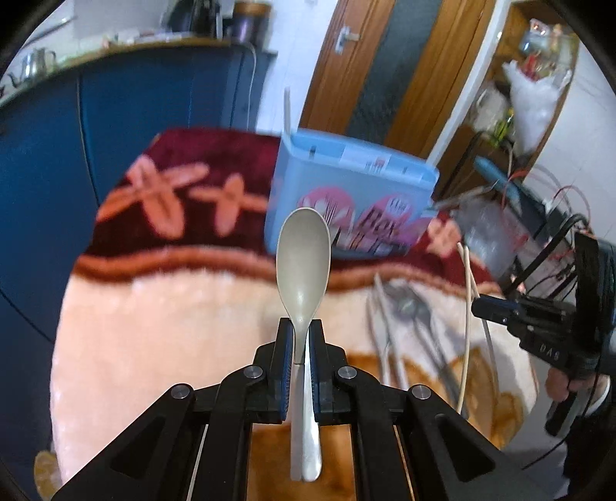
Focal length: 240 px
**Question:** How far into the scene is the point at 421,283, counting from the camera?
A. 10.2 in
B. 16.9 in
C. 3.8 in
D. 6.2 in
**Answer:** A.

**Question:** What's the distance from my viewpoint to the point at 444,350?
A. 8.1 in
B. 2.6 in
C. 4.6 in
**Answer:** A.

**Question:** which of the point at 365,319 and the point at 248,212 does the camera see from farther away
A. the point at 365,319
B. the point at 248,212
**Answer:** B.

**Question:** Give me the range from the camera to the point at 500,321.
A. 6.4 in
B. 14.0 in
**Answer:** A.

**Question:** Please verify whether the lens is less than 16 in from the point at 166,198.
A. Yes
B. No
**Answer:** A.

